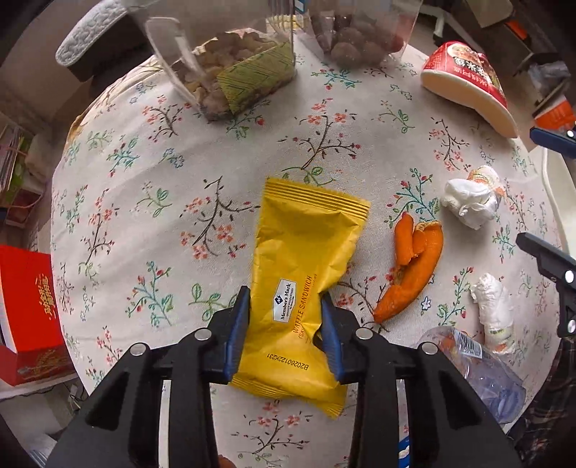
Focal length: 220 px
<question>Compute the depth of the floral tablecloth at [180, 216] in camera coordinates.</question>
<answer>13.4 centimeters</answer>
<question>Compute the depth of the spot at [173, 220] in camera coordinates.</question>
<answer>13.3 centimeters</answer>
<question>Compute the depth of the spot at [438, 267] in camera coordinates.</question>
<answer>12.1 centimeters</answer>
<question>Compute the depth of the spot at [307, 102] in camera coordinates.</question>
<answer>14.3 centimeters</answer>
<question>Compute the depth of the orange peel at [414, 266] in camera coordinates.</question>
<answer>11.2 centimeters</answer>
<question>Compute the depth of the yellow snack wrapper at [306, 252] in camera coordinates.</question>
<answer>11.3 centimeters</answer>
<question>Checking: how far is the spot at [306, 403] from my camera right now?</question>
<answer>11.0 centimeters</answer>
